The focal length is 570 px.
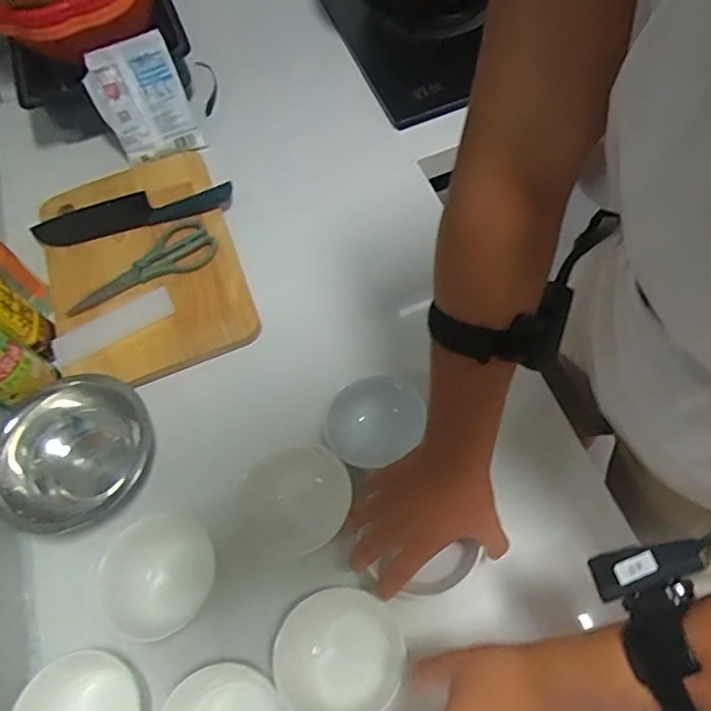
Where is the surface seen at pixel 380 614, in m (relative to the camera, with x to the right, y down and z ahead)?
(0.026, 0.246, 0.525)

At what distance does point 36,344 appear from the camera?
71.9 centimetres

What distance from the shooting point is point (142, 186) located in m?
0.87

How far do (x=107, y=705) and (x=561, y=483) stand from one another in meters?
0.49

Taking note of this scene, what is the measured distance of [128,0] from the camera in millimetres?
904

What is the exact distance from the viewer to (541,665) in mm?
346

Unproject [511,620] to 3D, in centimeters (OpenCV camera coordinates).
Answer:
(15.2, 25.6, 52.6)

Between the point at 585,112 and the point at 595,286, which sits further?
the point at 595,286

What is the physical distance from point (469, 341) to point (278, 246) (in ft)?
1.55

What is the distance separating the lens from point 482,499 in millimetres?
455

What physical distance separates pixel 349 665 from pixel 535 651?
0.21m

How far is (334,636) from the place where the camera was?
20.18 inches

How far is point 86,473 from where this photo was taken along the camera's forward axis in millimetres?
666

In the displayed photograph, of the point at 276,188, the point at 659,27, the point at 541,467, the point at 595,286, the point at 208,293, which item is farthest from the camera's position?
the point at 276,188

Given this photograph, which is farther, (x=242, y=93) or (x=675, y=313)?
(x=242, y=93)

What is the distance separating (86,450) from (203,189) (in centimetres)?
39.4

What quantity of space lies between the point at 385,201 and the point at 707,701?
703 millimetres

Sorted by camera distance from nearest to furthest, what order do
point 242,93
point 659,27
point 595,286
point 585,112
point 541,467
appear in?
point 659,27 < point 585,112 < point 595,286 < point 541,467 < point 242,93

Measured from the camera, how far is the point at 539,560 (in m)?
0.54

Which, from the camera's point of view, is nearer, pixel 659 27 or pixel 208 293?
pixel 659 27

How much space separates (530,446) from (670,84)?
41.7 centimetres

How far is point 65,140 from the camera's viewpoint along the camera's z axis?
96.6cm

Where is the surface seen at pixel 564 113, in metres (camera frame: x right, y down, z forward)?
(0.114, -0.130, 0.308)
